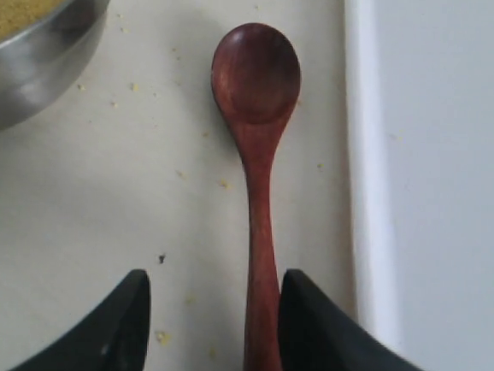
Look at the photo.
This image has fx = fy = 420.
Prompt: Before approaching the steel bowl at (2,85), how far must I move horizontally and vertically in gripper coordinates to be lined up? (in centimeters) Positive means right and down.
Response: (-6.5, -5.6)

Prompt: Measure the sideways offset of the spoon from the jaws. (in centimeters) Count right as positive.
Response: 1.8

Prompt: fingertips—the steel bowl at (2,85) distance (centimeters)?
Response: 9.1

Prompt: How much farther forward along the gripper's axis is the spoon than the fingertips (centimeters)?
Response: 9.4

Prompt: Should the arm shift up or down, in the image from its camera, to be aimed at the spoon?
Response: up

